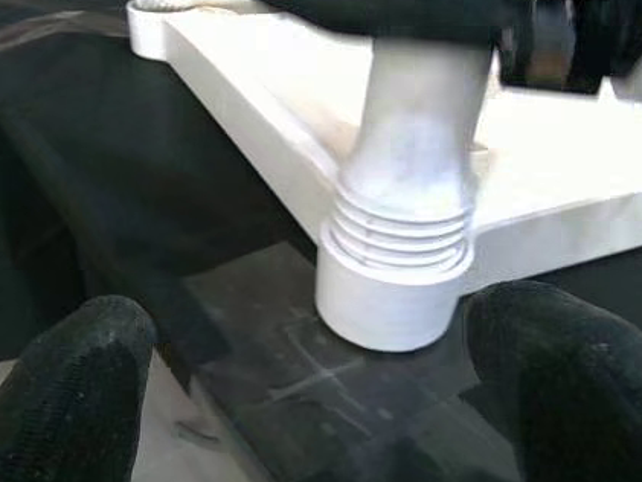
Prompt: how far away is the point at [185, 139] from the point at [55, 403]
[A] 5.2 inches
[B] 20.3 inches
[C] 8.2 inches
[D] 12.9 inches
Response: D

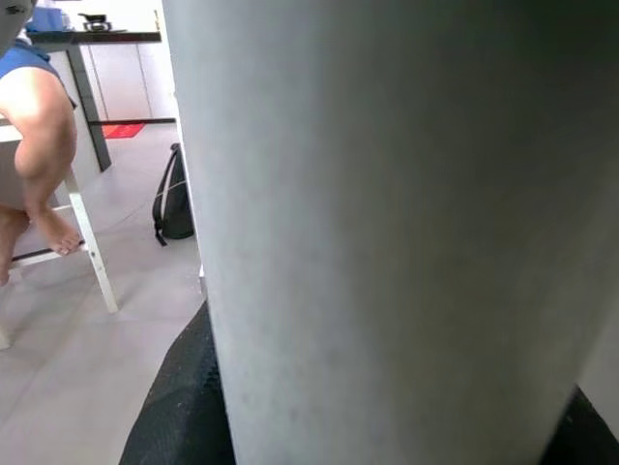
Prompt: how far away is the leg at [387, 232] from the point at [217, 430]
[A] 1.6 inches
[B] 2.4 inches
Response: A

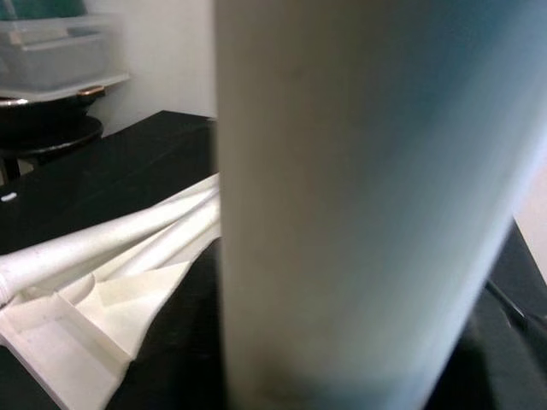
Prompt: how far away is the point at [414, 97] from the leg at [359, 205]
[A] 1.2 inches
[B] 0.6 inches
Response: B

